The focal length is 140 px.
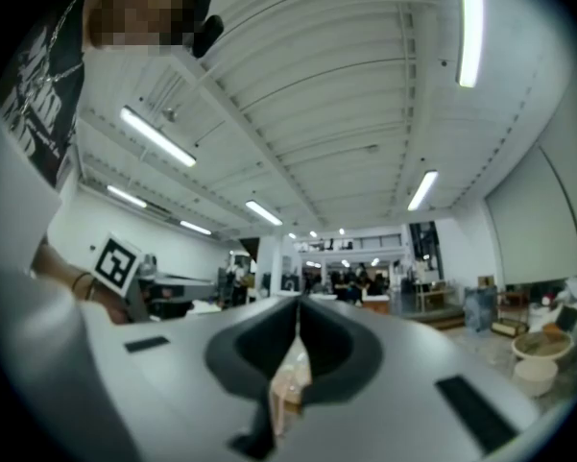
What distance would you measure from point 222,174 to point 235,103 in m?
1.423

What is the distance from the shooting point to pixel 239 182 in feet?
8.700

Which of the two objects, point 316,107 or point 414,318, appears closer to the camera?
point 316,107

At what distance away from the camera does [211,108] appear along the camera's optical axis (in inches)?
48.59

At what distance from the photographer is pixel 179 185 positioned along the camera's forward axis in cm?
280.2

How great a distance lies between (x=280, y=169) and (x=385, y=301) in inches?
136.82

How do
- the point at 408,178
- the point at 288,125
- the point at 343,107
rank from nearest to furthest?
the point at 343,107, the point at 288,125, the point at 408,178

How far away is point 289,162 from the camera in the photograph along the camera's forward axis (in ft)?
6.828

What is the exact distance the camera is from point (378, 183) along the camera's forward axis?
2.308m

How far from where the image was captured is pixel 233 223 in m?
5.010

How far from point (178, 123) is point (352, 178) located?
2.778m

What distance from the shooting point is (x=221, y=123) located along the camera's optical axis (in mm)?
1442

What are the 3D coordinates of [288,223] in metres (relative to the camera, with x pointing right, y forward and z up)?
(-0.001, 4.633, 0.248)

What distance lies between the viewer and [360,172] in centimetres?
210.0

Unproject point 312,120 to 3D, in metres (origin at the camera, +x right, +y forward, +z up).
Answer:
(0.258, 1.374, 1.253)

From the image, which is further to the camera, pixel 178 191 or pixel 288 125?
pixel 178 191

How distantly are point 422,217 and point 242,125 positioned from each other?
4497 mm
